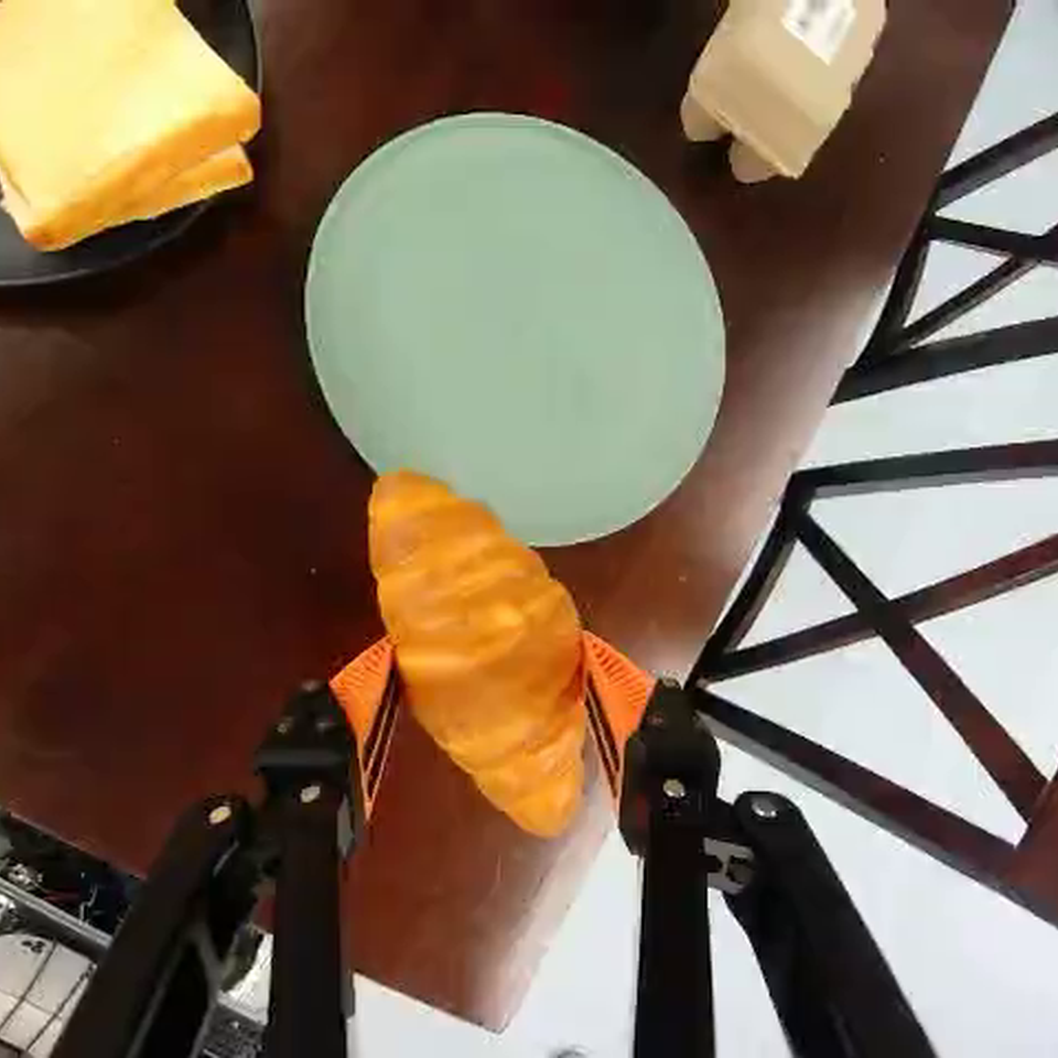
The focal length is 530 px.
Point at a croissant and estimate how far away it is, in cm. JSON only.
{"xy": [459, 587], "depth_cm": 16.7}
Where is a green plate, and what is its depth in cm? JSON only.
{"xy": [512, 309], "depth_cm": 31.5}
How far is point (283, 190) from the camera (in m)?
0.291
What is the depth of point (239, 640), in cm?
27.5
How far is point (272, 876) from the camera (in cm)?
11.1
